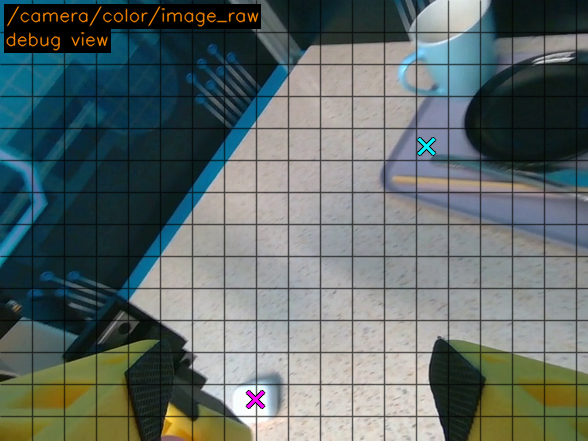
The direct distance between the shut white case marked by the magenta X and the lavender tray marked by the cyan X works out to 14.6 inches.
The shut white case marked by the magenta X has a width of 2.4 inches.
